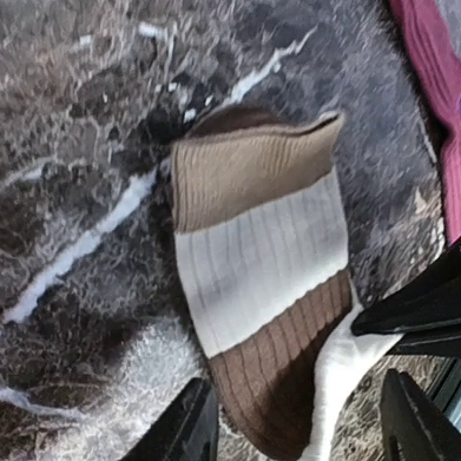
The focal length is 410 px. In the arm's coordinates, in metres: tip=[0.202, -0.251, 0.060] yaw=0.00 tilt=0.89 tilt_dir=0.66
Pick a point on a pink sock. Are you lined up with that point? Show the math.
Pink sock: pixel (459, 104)
Spot straight below the gripper: (185, 339)
Offset right in the picture ≈ 0.221 m
Offset up in the picture ≈ 0.123 m
Picture right, in the arm's axes = (cos(yaw), sin(yaw)) = (cos(0.00), sin(0.00)) = (1.000, 0.000)
Picture up, in the arm's axes = (-sin(yaw), cos(yaw)) = (0.000, 1.000)
Move = offset right · picture right + offset up · picture up = 0.221 · (1.000, 0.000) + 0.123 · (0.000, 1.000) = (0.221, 0.123) m
Target = tip + move = (0.202, -0.251) + (0.221, 0.123) = (0.423, -0.128) m
Length of the move = √(0.221² + 0.123²) = 0.253 m
Lined up (within 0.02 m)? 0.253 ≥ 0.02, so no
